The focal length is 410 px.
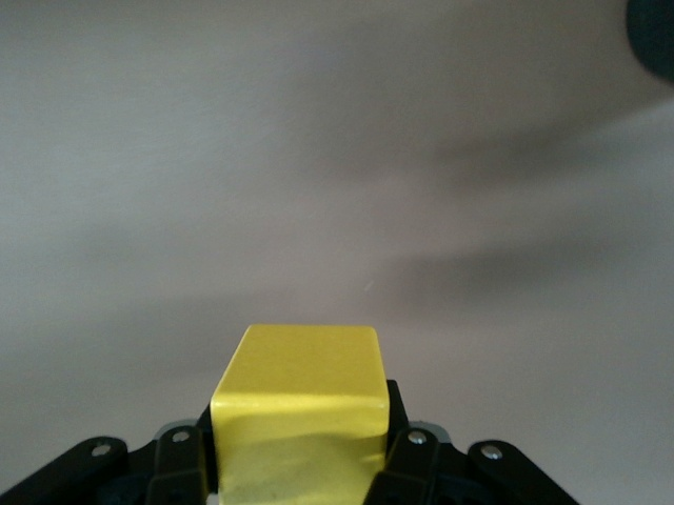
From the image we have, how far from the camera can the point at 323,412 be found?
0.11 metres

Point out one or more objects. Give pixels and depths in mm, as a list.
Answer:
- yellow block (299, 384): 118 mm

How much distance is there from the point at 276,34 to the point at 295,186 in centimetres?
9.9

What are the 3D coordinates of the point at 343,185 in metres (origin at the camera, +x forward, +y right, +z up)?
(0.285, 0.003, 0.048)

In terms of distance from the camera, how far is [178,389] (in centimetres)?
33.5

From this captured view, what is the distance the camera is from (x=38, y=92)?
11.04 inches

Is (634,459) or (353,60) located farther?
(634,459)

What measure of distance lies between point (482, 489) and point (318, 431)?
0.04 meters

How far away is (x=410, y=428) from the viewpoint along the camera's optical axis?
0.12 metres

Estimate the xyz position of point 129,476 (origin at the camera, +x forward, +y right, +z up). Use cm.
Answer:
(10.6, -5.5, -5.8)

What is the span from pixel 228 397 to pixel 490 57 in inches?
10.06

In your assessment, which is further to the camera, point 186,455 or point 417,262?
point 417,262

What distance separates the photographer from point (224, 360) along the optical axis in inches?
12.82

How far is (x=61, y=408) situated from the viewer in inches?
13.63

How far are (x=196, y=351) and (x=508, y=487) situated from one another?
0.28 m

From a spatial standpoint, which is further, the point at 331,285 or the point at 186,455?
the point at 331,285

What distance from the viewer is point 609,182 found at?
27.5 cm

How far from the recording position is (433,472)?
10.0cm
